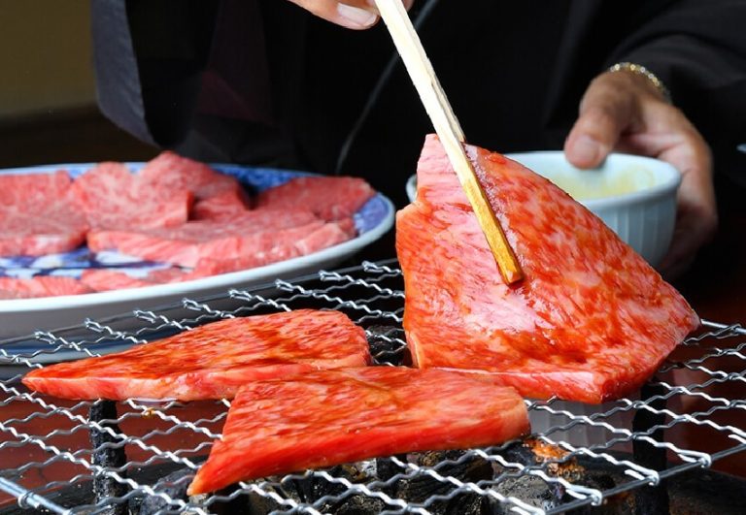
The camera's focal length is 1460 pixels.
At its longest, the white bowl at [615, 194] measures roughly 11.7 centimeters.
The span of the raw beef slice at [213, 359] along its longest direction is 11.7 centimeters.
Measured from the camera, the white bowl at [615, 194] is 67.9 centimeters away.
